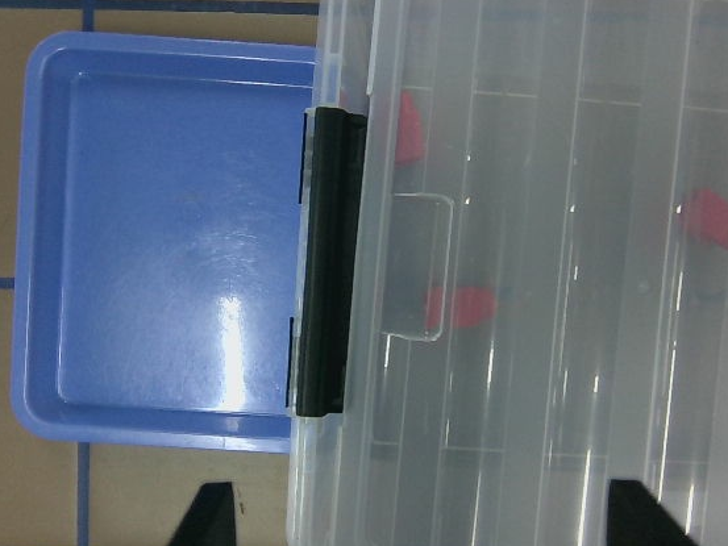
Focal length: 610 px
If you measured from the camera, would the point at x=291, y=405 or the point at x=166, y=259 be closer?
point at x=291, y=405
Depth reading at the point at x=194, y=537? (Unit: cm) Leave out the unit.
11.9
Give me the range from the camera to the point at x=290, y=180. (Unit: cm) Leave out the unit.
52.1
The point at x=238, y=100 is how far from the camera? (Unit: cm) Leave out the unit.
52.0
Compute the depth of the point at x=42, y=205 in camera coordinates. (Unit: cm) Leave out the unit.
50.7
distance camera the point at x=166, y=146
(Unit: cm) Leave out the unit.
52.2
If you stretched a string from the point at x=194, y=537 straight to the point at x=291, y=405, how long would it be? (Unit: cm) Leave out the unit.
24.0
